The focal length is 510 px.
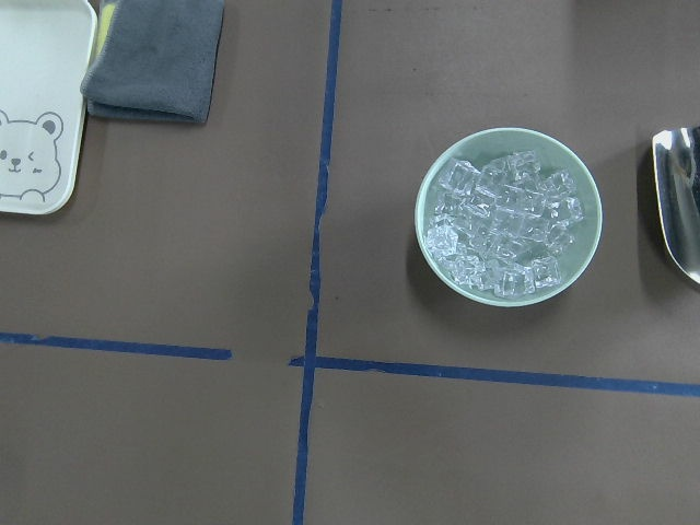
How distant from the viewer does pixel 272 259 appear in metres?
0.46

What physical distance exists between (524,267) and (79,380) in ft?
1.35

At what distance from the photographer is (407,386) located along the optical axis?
0.43 meters

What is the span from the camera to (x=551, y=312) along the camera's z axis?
1.381ft

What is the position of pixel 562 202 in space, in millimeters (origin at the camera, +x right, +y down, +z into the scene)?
(164, -45, 392)

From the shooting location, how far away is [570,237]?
0.39 meters

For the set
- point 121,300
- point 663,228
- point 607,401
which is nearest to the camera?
point 663,228

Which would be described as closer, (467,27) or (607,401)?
(607,401)

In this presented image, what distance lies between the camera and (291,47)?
0.47 meters

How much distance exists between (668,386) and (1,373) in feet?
1.96

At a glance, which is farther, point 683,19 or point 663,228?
point 683,19

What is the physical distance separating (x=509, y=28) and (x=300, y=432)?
0.40 m

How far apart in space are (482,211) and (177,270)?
0.28 meters

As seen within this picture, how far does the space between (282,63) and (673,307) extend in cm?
39.9

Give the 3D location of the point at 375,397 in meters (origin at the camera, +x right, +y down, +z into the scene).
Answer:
(0.021, 0.118, 0.435)

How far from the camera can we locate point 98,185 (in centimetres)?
48.9

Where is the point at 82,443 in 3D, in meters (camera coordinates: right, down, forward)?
(-0.249, 0.170, 0.468)

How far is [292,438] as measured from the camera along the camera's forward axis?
0.44 meters

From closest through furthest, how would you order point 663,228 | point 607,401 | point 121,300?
point 663,228 → point 607,401 → point 121,300

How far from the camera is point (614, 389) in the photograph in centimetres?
40.9

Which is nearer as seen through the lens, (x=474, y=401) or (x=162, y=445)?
(x=474, y=401)

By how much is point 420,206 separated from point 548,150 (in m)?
0.11

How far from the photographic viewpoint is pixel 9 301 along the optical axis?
0.49 m
